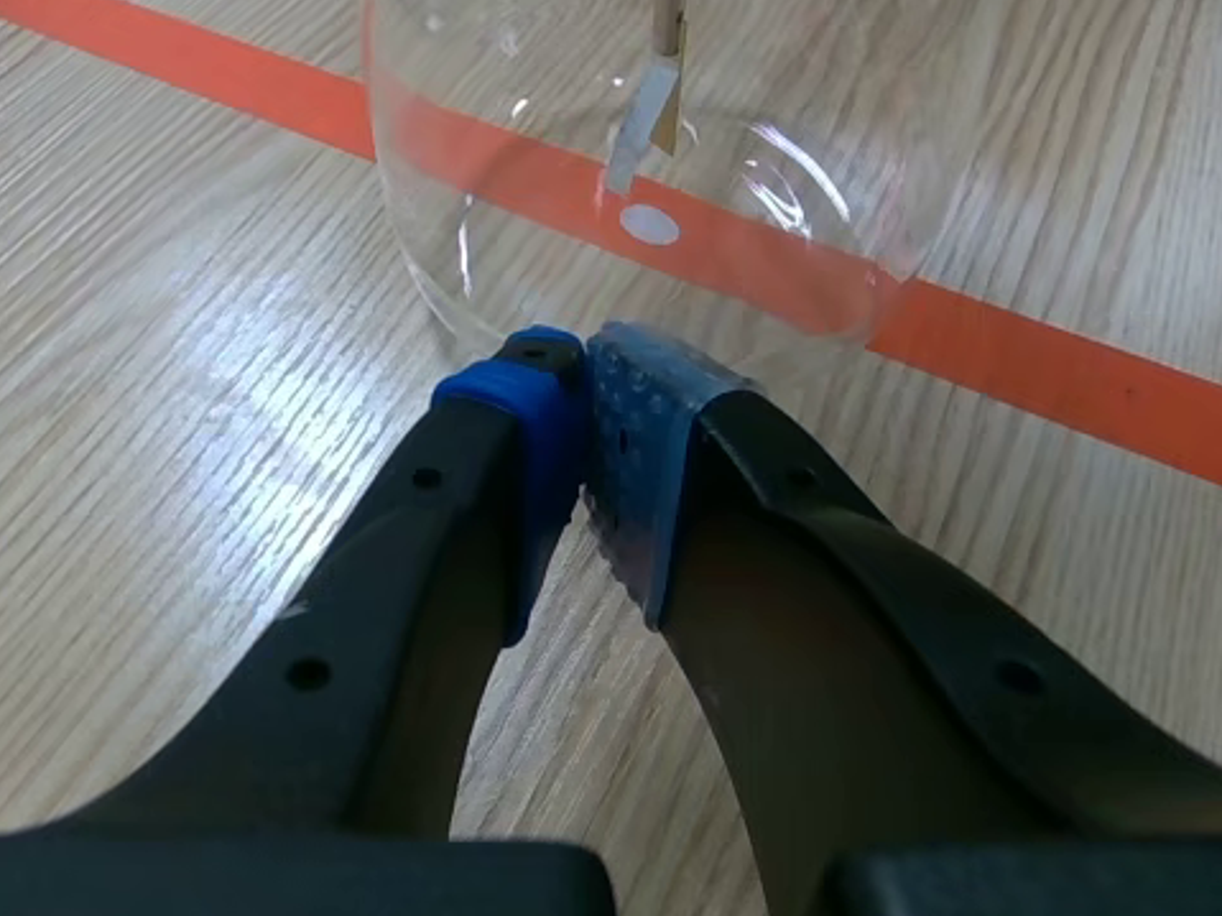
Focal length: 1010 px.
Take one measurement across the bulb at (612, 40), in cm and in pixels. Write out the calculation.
Physical size ~ 14.3 cm
Edges: (366, 40), (993, 40)
Apparent size = 993 - 366 = 627 px
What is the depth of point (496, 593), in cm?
12.1
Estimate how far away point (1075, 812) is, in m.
0.066
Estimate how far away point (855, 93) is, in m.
0.215
